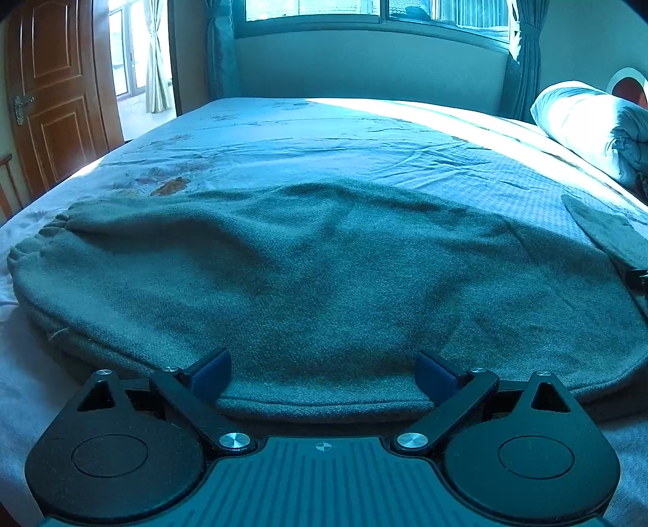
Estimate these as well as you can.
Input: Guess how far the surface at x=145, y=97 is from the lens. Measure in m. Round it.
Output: About 2.68 m.
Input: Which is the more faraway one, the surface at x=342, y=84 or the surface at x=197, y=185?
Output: The surface at x=342, y=84.
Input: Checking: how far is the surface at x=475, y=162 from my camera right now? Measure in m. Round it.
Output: About 0.42 m.
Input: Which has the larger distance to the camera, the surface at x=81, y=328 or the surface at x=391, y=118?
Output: The surface at x=391, y=118.
